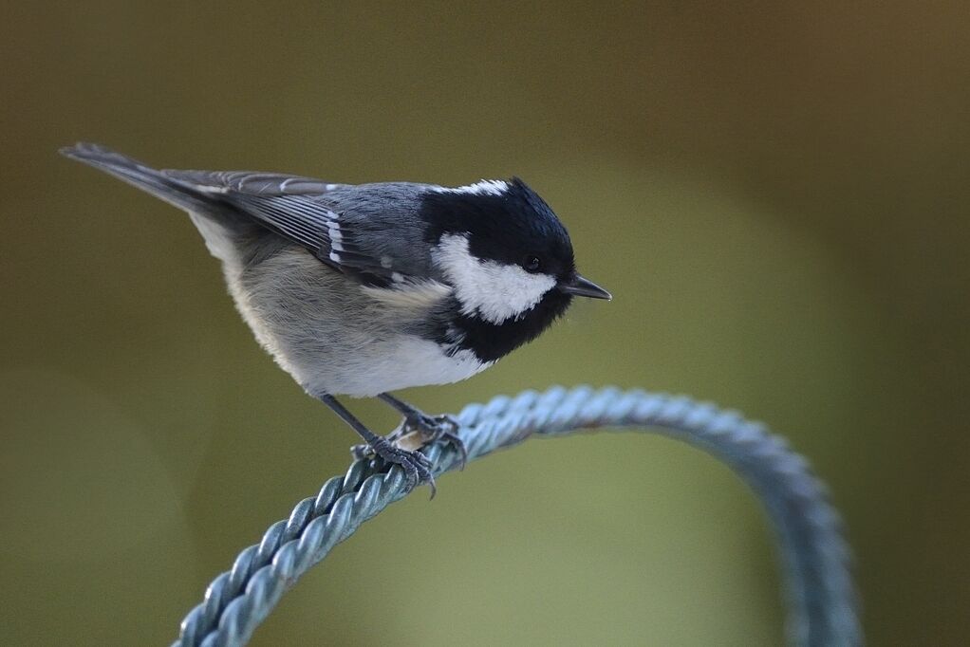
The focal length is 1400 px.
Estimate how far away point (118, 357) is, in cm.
36.0
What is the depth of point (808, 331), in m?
0.37
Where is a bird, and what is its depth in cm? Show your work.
Position in the image: (375, 278)
Edges: (60, 150), (607, 298)
Apparent size = √((607 - 60)² + (298 - 150)²) = 567 px
True size ≈ 10.4 cm
Depth = focal length × true size / apparent size = 1400 × 10.4 / 567 = 25.7 cm
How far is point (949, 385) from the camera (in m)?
0.36
